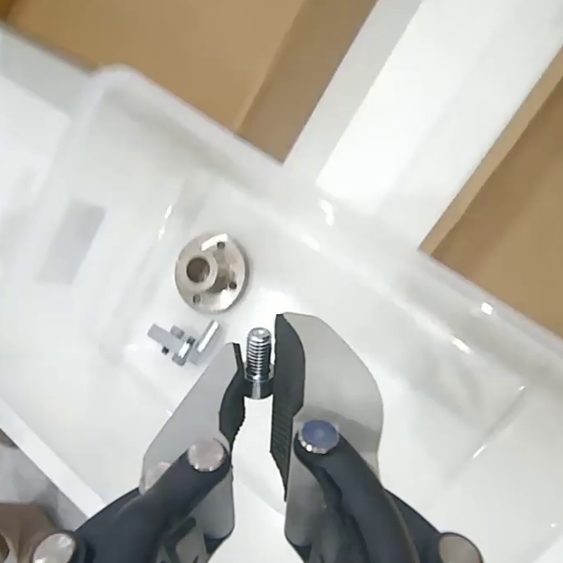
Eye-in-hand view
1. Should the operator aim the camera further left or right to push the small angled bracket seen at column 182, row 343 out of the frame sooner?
right
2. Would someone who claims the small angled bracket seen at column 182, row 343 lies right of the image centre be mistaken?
yes
